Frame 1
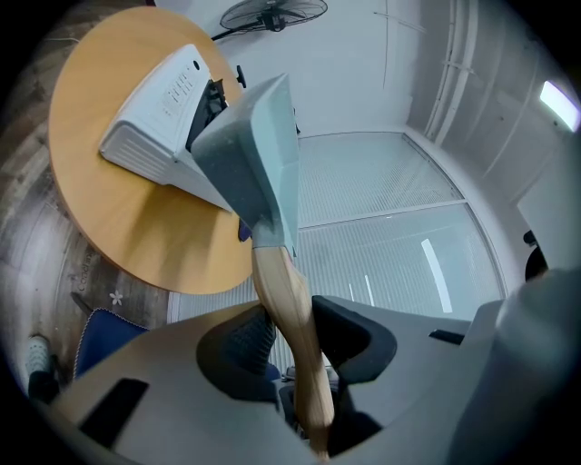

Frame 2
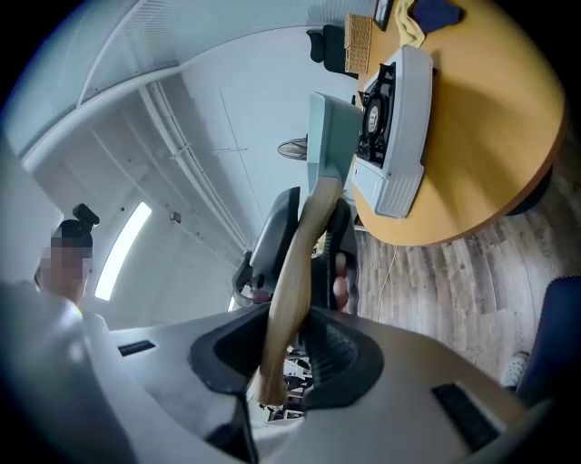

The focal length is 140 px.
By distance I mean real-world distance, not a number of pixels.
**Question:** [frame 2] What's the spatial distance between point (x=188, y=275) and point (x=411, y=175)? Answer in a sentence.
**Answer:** The vector from point (x=188, y=275) to point (x=411, y=175) has a length of 3.917 m.

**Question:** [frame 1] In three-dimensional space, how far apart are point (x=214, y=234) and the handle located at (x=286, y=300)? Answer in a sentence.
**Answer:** The segment joining point (x=214, y=234) and the handle located at (x=286, y=300) has a length of 0.299 m.

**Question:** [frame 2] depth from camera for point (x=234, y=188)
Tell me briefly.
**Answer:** Point (x=234, y=188) appears at a camera distance of 2.709 m.

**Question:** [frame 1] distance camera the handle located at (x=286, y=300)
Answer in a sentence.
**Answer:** The handle located at (x=286, y=300) appears at a camera distance of 0.077 m.

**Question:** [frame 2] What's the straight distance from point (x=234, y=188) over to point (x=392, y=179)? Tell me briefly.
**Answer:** The 3D distance between point (x=234, y=188) and point (x=392, y=179) comes to 2.992 m.

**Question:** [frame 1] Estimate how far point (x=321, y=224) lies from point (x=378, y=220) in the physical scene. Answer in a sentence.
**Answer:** Taking depth into account, point (x=378, y=220) and point (x=321, y=224) are 0.349 m apart.

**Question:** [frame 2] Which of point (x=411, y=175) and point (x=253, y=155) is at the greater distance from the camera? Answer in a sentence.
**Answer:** Given point (x=411, y=175) and point (x=253, y=155), the farther one from the lens is point (x=253, y=155).

